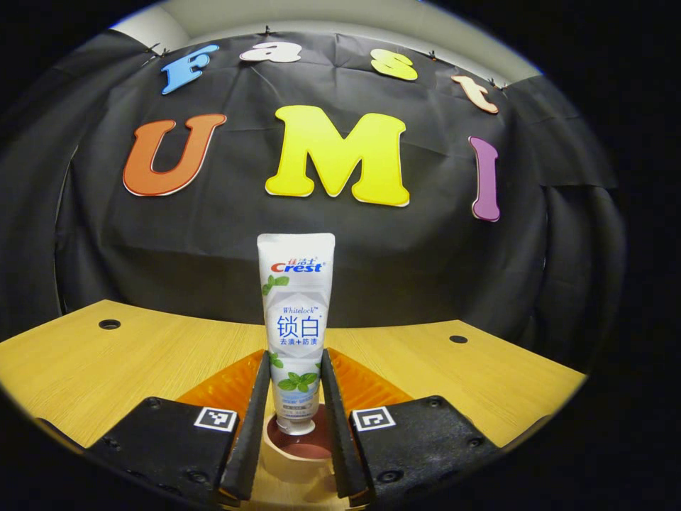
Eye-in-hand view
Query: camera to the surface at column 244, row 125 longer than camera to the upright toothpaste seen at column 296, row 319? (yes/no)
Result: yes
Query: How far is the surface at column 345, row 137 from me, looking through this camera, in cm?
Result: I'd estimate 48.9 cm.
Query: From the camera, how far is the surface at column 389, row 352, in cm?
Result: About 39.4 cm from the camera.
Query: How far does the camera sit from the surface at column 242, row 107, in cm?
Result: 43.2 cm, roughly.
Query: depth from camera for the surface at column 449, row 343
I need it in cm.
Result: I'd estimate 44.3 cm.
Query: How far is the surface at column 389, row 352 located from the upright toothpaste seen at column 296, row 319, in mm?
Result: roughly 357 mm
